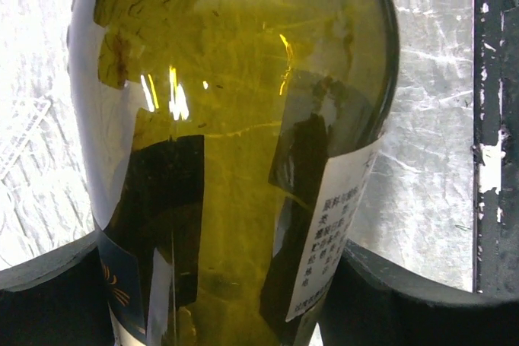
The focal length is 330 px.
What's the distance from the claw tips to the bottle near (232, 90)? 96 millimeters
